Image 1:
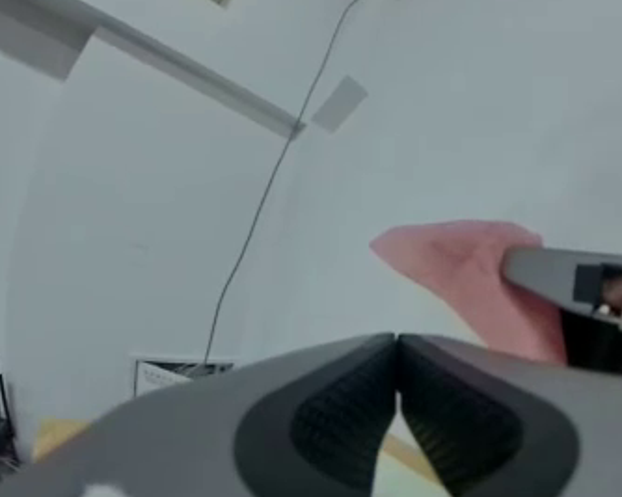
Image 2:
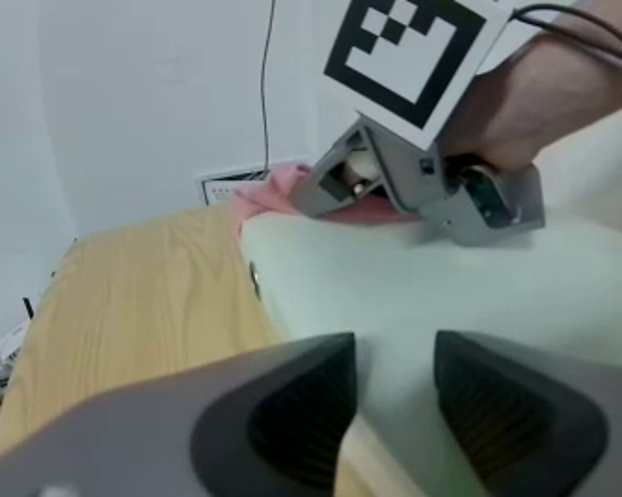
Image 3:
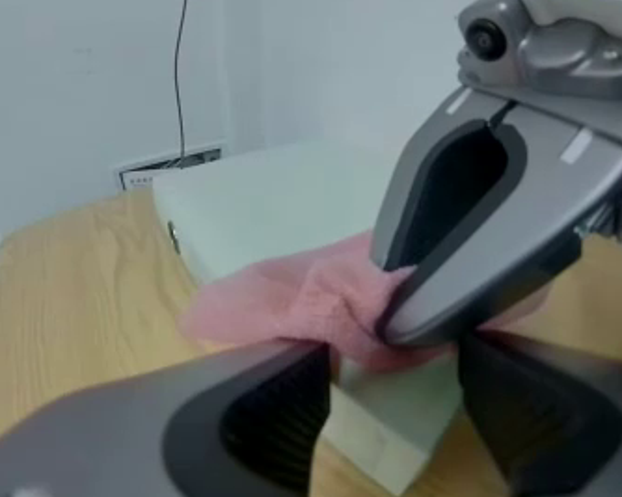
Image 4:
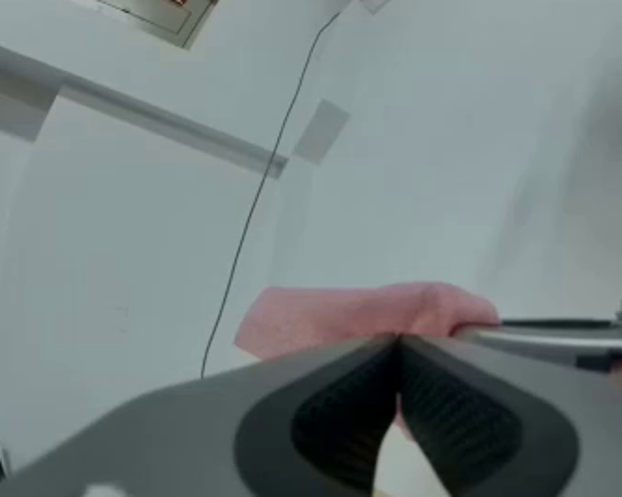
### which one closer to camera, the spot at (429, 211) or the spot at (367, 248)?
the spot at (429, 211)

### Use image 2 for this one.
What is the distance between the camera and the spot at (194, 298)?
10.0 inches

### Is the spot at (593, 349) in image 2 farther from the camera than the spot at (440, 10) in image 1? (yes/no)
no

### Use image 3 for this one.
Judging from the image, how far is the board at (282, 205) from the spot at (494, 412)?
7.8 inches

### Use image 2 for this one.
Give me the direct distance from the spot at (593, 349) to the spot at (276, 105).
30.8 inches

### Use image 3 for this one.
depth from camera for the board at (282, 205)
8.9 inches

